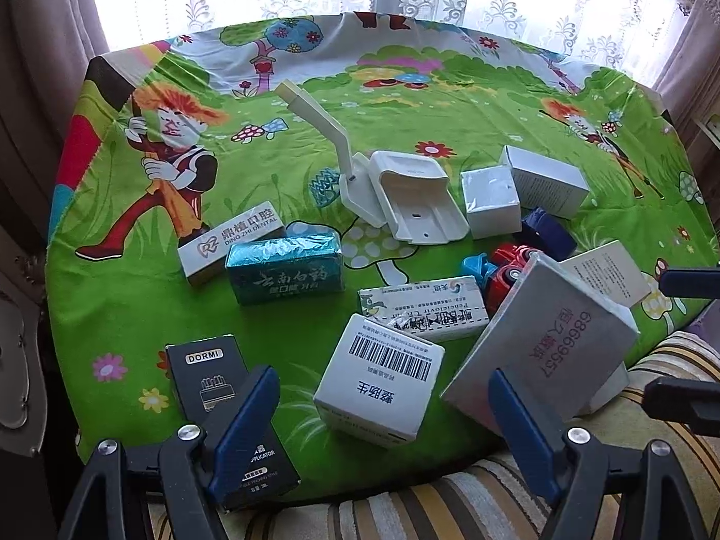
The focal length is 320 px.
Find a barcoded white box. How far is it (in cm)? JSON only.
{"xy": [380, 382], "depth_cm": 11.1}
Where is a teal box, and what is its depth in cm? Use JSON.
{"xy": [285, 273], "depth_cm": 17.9}
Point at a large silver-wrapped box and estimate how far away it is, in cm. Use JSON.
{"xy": [549, 338], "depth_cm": 13.0}
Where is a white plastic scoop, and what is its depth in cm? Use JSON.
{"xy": [409, 193], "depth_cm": 24.1}
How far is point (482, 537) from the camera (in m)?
0.10
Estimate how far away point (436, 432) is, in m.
0.17
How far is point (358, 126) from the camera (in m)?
0.31
